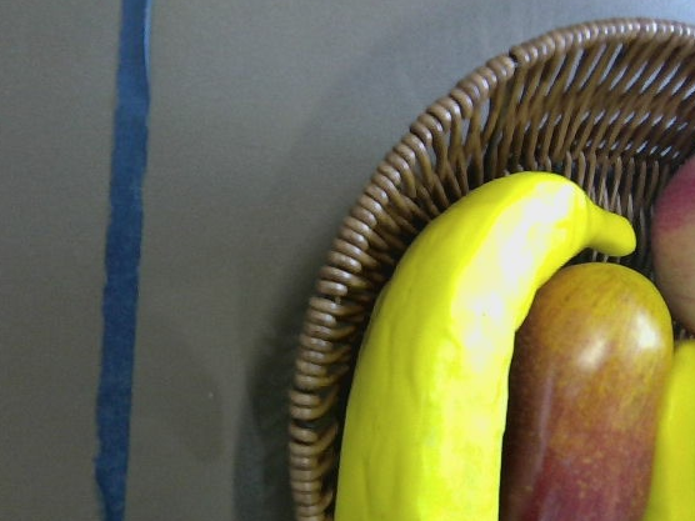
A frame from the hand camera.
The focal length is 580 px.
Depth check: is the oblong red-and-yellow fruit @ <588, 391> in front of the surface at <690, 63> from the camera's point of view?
Yep.
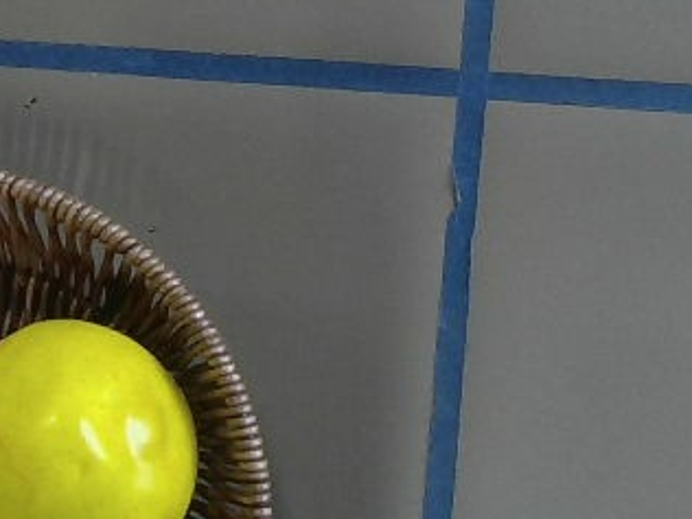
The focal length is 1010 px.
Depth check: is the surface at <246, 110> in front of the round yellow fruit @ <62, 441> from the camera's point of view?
Nope.
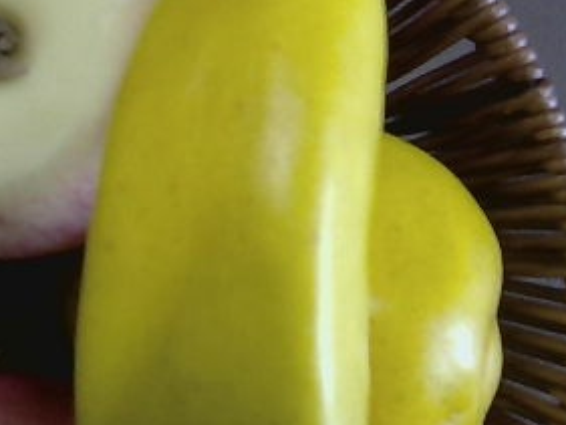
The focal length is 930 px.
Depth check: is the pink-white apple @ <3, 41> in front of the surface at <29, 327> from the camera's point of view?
Yep.
